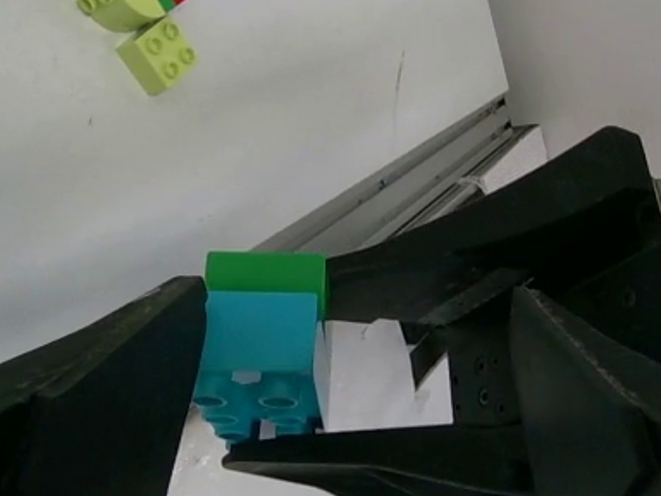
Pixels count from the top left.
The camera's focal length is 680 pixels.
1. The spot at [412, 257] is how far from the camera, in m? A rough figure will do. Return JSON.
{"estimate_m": 0.19}
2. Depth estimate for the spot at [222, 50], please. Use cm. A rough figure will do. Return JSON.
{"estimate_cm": 44}
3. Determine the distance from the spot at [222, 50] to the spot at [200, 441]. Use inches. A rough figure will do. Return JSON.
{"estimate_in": 10}
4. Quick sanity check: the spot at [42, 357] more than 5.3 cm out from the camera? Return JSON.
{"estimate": true}
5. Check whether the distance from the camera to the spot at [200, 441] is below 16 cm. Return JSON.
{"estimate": false}
